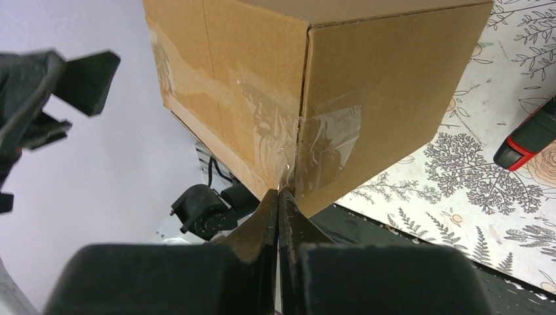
Question: From the camera's perspective, if the gripper moves sideways to knock the red-and-black cutter at pixel (534, 134) aside, is the gripper side closest to the red-and-black cutter at pixel (534, 134) its right or left?
Answer: right

Question: Panning which way, right or left, would be sensible if you want the red-and-black cutter at pixel (534, 134) centred in the shot?
Answer: right

